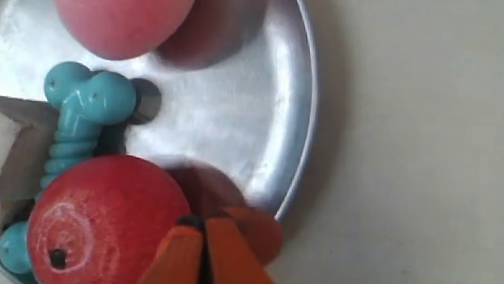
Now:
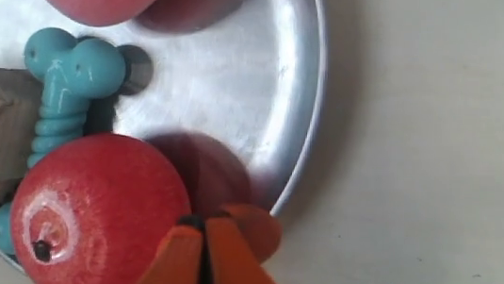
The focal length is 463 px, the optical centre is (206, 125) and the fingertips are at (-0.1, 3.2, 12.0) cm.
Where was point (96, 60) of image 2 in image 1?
[111, 90]
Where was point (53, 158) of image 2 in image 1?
[70, 174]
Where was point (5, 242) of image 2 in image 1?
[13, 260]
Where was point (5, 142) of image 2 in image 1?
[21, 163]
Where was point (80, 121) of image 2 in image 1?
[91, 145]
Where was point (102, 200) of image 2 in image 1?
[116, 210]
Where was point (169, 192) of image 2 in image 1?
[175, 207]
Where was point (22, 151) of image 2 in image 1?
[35, 173]
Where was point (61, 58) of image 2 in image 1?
[79, 87]
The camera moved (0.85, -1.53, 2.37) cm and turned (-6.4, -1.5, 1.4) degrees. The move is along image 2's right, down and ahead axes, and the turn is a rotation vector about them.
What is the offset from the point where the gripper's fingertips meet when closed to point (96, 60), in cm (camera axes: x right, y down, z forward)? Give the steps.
In image 1: (111, 90)
Lens distortion: small
Corrected for the turn = (111, 90) rotated by (6.4, 1.5, -1.4) degrees = (121, 40)
Disparity in x = 121 - 96 = 25 px
Pixels from centre = 121 - 206 = -85 px
Depth = (focal length * move right - pixels from centre * move ahead) / disparity = (463 * 0.85 - (-85) * 2.37) / 25 = (393.55 - (-201.45)) / 25 = 595 / 25 = 23.8 cm
Right of the camera = (x - centre x) * depth / focal length = (96 - 206) * 23.8 / 463 = -5.7 cm
Down from the camera = (y - centre y) * depth / focal length = (60 - 125) * 23.8 / 463 = -3.3 cm
Offset = (right, down, depth) - fingertips = (-5.7, -3.3, 23.8) - (-0.1, 3.2, 12.0) = (-5.6, -6.5, 11.8) cm
Between the fingers? no
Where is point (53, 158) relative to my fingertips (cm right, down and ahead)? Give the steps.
In image 1: (70, 174)
Lens distortion: small
Corrected for the turn = (70, 174) rotated by (6.4, 1.5, -1.4) degrees = (84, 125)
Disparity in y = 125 - 158 = -33 px
Pixels from centre = 125 - 125 = 0 px
Depth = (focal length * move down - pixels from centre * move ahead) / disparity = (463 * (-1.53) - 0 * 2.37) / (-33) = (-708.39 - 0) / (-33) = -708.39 / (-33) = 21.5 cm
Right of the camera = (x - centre x) * depth / focal length = (53 - 206) * 21.5 / 463 = -7.1 cm
Down from the camera = (y - centre y) * depth / focal length = (158 - 125) * 21.5 / 463 = 1.5 cm
Offset = (right, down, depth) - fingertips = (-7.1, 1.5, 21.5) - (-0.1, 3.2, 12.0) = (-7.0, -1.7, 9.5) cm
Between the fingers? no
